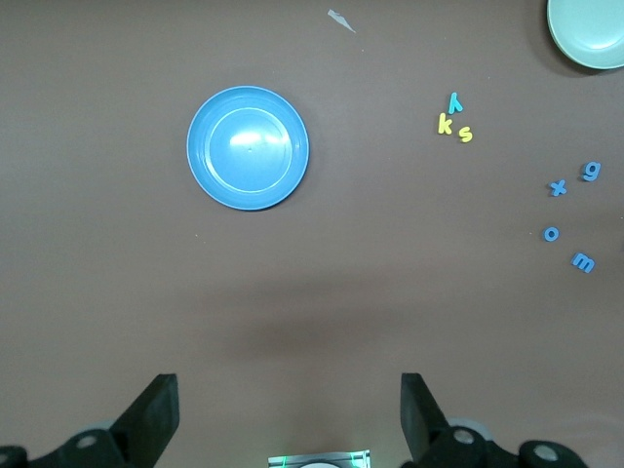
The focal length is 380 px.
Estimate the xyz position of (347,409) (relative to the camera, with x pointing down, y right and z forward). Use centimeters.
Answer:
(32.3, 6.1, 70.7)

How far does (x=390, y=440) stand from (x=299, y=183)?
0.514m

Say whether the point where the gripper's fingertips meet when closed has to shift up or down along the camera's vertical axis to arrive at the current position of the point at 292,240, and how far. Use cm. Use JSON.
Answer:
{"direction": "up", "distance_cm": 5.9}

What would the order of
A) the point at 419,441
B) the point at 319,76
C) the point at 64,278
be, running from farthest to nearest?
the point at 64,278
the point at 319,76
the point at 419,441

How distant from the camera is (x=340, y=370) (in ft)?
2.281

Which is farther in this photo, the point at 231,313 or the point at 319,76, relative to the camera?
the point at 231,313

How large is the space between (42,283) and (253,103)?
0.490 m

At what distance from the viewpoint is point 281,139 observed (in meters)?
0.626

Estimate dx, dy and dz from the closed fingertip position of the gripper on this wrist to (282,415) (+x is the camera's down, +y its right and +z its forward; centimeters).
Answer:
(27.2, -5.1, 54.3)

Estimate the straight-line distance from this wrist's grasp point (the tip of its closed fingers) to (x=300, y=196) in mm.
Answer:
502

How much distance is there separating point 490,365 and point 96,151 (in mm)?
797

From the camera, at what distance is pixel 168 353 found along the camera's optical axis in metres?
0.687

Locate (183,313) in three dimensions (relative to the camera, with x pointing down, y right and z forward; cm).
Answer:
(13.5, -23.5, 67.6)

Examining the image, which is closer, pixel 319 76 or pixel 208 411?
pixel 319 76

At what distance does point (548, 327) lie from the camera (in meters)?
0.689

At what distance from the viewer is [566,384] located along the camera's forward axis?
27.81 inches

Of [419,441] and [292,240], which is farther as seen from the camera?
[292,240]

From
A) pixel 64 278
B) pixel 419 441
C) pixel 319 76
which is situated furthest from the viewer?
pixel 64 278

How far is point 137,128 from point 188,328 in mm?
357

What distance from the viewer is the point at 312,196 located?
648 mm

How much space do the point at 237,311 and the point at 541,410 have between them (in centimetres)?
60.5

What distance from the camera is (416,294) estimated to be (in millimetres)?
676

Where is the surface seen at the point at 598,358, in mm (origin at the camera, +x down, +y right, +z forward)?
(224, 529, 699)

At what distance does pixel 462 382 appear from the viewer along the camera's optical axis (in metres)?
0.702

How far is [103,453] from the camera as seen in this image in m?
0.098

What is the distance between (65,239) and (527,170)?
0.811 metres

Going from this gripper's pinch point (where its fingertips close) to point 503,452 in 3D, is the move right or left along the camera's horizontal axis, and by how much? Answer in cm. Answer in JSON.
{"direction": "right", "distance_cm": 6.3}
